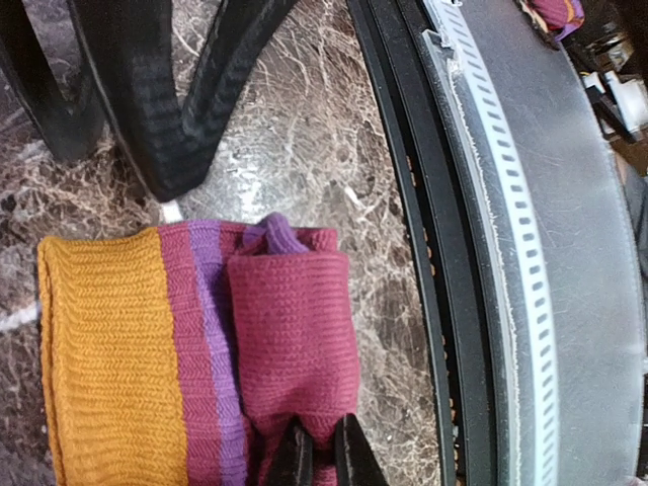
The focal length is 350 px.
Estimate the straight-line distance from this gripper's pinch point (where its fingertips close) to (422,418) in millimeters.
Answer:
68

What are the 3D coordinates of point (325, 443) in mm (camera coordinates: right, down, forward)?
(3, 51, 79)

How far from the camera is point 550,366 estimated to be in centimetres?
19.0

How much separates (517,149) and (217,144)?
22.8 cm

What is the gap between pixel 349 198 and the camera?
0.140m

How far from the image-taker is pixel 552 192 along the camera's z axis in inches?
9.24

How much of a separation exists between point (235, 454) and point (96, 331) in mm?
50

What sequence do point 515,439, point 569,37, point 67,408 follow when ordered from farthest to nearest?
point 569,37
point 515,439
point 67,408

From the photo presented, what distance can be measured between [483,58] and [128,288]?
0.935ft

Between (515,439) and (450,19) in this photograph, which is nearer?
(515,439)

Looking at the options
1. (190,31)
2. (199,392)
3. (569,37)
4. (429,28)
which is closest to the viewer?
(199,392)

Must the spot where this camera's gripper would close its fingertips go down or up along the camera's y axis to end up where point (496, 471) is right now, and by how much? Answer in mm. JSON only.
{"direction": "down", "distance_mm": 80}

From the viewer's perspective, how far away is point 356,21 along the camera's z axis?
0.555 feet

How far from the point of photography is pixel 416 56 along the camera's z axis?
0.188 metres

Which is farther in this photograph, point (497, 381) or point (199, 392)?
point (497, 381)

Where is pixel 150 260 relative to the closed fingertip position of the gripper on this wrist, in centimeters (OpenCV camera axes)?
(-4.9, -4.7, 0.1)

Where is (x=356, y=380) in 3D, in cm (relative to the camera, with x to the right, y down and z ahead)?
(1.1, 3.6, 8.8)

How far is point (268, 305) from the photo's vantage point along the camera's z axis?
3.28 inches

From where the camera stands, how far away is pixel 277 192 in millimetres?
125

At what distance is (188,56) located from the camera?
0.387 ft

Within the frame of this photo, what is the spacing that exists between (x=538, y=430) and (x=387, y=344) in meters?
0.148

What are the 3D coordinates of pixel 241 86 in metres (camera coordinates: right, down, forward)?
(-0.016, -0.034, 0.068)

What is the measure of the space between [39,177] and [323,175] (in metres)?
0.104

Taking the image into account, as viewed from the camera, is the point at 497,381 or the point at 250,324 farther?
the point at 497,381

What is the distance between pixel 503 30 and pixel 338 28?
0.808 ft

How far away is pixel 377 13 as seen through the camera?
7.10 inches

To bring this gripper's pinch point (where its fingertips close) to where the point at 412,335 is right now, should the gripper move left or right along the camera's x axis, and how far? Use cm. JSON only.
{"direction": "right", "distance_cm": 3.9}
